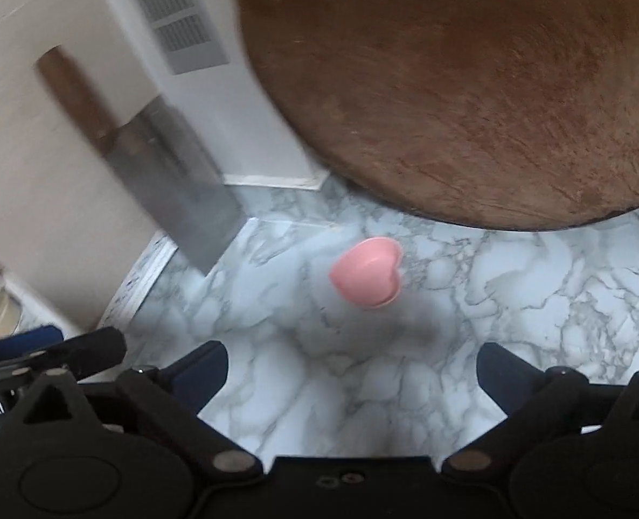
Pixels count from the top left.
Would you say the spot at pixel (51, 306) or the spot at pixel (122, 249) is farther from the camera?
the spot at pixel (122, 249)
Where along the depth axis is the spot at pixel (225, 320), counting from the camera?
~16.3 in
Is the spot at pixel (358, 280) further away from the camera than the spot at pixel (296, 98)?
yes
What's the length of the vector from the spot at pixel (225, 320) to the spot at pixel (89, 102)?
~10.1 in
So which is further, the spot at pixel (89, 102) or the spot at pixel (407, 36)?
the spot at pixel (89, 102)
